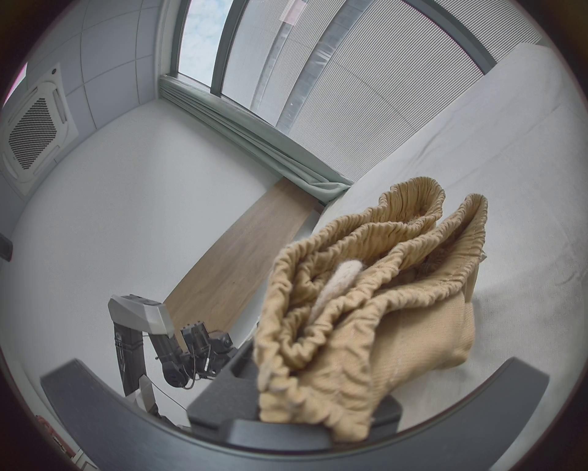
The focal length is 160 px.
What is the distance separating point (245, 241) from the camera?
1.03m

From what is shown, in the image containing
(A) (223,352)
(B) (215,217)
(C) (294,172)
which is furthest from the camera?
(C) (294,172)

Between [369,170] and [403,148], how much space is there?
357 mm

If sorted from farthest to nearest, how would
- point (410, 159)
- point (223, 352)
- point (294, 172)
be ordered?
1. point (294, 172)
2. point (410, 159)
3. point (223, 352)

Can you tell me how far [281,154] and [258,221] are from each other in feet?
1.88

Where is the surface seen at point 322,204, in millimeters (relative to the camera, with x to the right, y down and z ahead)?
(266, -288, 1433)

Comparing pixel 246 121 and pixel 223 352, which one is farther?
pixel 246 121

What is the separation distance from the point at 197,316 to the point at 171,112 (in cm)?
204.5

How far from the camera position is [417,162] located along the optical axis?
471 mm

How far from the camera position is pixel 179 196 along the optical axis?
39.10 inches

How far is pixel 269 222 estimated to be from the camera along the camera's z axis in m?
1.16

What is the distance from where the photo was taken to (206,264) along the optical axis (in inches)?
34.73

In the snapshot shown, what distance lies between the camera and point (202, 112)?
116.6 cm

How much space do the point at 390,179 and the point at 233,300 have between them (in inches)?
40.15

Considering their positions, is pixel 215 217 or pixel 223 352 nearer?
pixel 223 352

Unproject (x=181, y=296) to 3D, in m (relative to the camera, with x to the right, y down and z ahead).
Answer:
(-0.638, 0.344, 0.756)

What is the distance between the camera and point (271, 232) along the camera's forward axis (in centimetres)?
113.1

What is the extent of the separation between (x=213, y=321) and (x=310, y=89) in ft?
5.19

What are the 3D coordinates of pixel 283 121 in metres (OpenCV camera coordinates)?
(-0.080, -0.915, 1.109)

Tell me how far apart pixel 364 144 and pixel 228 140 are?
1.22 metres

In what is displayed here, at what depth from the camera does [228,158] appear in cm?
127.0

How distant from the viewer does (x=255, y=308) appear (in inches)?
35.50
